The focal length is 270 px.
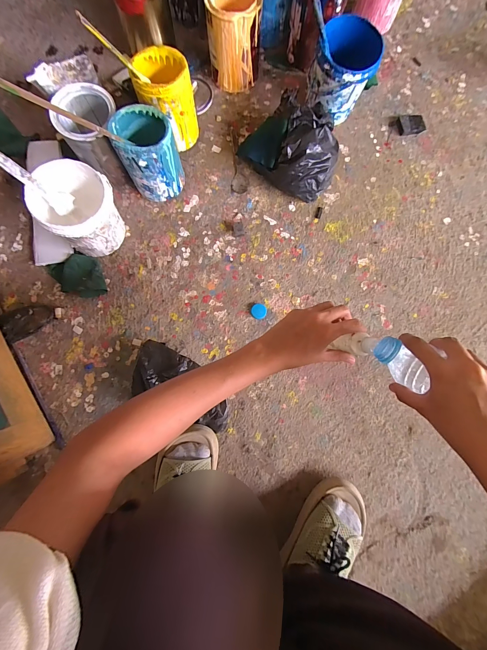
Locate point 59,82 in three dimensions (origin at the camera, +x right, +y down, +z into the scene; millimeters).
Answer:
(-302, -399, 450)

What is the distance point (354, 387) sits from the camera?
537 millimetres

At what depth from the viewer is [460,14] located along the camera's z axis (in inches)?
27.50

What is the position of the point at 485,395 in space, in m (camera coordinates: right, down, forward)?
(0.201, 0.058, 0.228)

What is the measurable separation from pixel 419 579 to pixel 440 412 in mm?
466

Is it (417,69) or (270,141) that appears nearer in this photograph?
(270,141)

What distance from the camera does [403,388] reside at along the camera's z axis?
11.71 inches

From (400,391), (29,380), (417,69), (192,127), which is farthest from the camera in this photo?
(417,69)

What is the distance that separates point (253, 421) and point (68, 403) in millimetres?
351

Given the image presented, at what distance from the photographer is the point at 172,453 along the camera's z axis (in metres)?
0.474

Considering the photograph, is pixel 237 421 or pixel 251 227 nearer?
pixel 237 421

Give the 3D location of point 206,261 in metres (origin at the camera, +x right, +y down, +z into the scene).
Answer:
(-0.077, -0.132, 0.568)

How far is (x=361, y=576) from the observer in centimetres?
48.4

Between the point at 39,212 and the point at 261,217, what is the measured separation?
39.8cm

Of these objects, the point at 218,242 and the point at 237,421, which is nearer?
the point at 237,421

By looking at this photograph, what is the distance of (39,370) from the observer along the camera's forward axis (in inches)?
20.57

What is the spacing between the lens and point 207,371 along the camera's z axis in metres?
0.303

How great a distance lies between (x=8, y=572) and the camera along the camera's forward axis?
14.1 cm

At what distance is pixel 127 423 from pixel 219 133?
634mm

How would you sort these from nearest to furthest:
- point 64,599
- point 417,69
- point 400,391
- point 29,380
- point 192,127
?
point 64,599 < point 400,391 < point 29,380 < point 192,127 < point 417,69

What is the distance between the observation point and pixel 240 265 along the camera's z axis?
0.569m

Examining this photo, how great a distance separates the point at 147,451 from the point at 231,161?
59.6 centimetres

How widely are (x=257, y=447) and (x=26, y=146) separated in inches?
30.71
